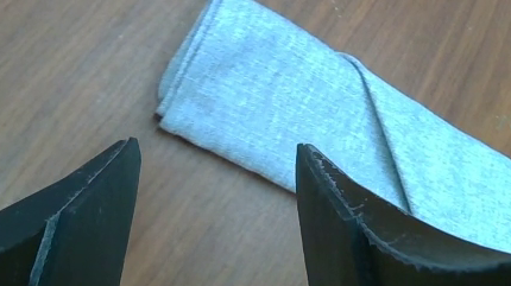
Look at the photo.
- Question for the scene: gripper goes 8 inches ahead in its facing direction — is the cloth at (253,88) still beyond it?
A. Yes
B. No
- B. No
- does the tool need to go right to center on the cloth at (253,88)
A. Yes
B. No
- A. Yes
